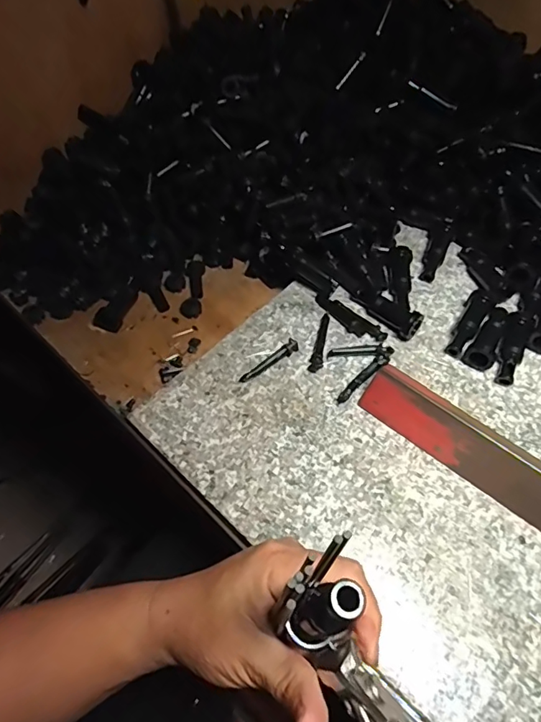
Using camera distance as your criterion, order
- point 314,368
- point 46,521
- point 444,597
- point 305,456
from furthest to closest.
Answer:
point 46,521
point 314,368
point 305,456
point 444,597

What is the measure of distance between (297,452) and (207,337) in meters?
0.150

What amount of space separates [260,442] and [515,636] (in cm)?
20.8

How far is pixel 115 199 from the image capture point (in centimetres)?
48.5

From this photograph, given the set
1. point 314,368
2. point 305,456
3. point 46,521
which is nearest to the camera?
point 305,456

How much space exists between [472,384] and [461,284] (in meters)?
0.115

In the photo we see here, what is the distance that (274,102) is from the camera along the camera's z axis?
0.486 meters

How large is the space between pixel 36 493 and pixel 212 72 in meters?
1.080

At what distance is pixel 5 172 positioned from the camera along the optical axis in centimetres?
48.5

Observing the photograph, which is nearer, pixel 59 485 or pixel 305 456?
pixel 305 456

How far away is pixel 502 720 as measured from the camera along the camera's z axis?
28.5 centimetres

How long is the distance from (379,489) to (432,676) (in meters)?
0.116

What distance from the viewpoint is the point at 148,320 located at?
0.477m

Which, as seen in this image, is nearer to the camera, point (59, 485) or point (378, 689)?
point (378, 689)

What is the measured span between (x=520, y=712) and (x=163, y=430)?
291 millimetres

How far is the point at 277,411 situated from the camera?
392mm

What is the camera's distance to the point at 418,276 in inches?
18.78

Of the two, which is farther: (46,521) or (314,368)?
(46,521)

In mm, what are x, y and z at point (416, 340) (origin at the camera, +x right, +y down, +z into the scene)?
(130, -18, 433)

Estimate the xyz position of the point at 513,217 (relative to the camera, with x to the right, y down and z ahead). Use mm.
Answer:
(241, -142, 484)

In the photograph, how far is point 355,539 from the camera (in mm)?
338

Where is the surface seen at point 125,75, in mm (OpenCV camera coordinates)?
(-146, -287, 492)

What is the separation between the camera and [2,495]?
1.178 m
